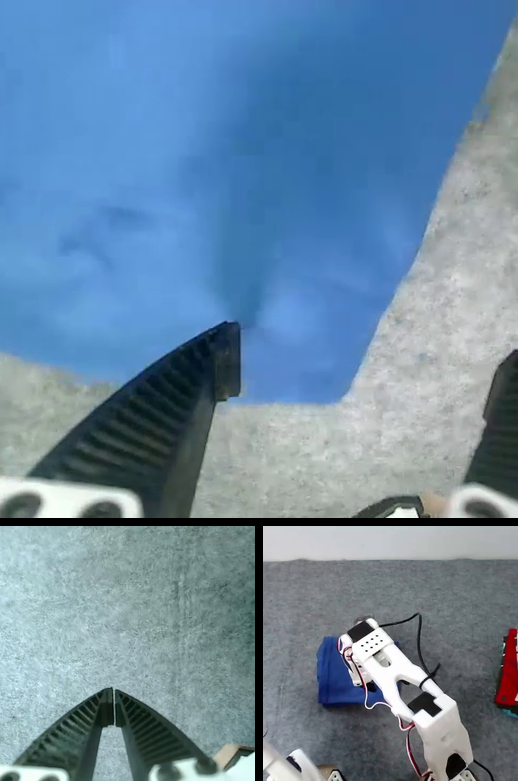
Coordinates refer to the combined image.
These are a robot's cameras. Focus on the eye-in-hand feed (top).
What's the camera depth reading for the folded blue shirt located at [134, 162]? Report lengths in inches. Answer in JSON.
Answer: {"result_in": 5.3}
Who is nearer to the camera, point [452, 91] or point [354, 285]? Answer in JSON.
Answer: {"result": "point [452, 91]"}
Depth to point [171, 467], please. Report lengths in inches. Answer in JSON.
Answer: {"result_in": 3.3}
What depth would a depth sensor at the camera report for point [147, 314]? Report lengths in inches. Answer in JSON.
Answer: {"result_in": 6.5}
